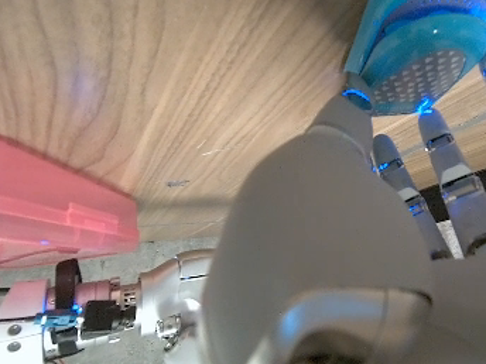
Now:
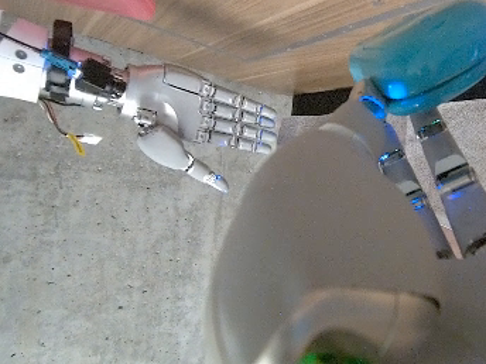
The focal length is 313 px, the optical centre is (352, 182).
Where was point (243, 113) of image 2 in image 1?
hidden
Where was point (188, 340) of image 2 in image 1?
out of view
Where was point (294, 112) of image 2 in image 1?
hidden
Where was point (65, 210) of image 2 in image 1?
out of view
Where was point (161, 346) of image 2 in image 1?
out of view
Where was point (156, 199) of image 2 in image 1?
out of view
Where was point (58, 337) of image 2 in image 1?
out of view
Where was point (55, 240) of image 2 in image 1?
out of view
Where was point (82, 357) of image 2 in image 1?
out of view
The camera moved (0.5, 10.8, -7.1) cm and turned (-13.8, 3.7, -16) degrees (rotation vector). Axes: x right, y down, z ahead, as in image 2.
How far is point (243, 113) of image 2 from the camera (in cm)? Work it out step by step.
Match in image 1: hidden, so can't triangulate
Estimated depth ~ 49.0 cm
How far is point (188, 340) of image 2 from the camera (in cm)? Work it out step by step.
Match in image 1: out of view, so can't triangulate
Estimated depth ~ 93.6 cm
